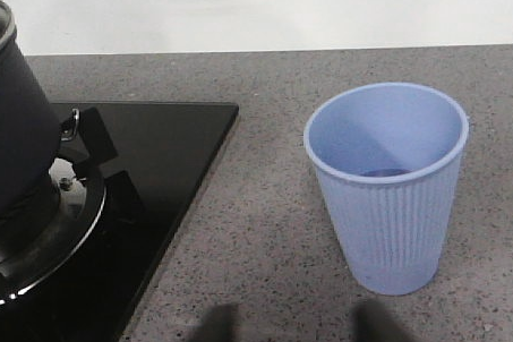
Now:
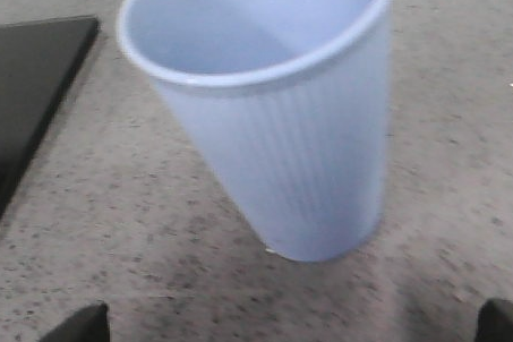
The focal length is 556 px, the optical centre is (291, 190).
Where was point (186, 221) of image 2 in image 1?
[300, 258]
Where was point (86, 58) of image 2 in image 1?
[227, 133]
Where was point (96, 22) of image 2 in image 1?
[237, 108]
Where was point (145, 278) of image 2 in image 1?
[272, 292]
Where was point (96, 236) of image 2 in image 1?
[238, 260]
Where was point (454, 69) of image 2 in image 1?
[499, 175]
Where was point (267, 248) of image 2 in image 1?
[358, 282]
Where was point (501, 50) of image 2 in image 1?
out of view
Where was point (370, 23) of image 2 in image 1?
[448, 156]
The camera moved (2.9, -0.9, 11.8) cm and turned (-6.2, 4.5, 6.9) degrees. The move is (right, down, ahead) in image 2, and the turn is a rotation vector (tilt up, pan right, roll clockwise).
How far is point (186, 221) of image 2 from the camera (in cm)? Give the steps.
Same point in image 1: (300, 258)
Lens distortion: small
Corrected for the turn = (300, 258) rotated by (6.2, -4.5, -6.9) degrees = (261, 199)
Parallax in x = 261 − 186 = 75 px
Pixels from centre = 261 − 291 = -30 px
Depth = (focal length × move right − pixels from centre × move ahead) ÷ parallax = (556 × 2.9 − (-30) × 11.8) ÷ 75 = (1612.4 − (-354)) ÷ 75 = 1966.4 ÷ 75 = 26.2 cm
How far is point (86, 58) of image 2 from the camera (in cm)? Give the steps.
Same point in image 1: (227, 133)
Lens distortion: small
Corrected for the turn = (227, 133) rotated by (6.2, -4.5, -6.9) degrees = (171, 81)
Parallax in x = 171 − 86 = 85 px
Pixels from centre = 171 − 291 = -120 px
Depth = (focal length × move right − pixels from centre × move ahead) ÷ parallax = (556 × 2.9 − (-120) × 11.8) ÷ 85 = (1612.4 − (-1416)) ÷ 85 = 3028.4 ÷ 85 = 35.6 cm
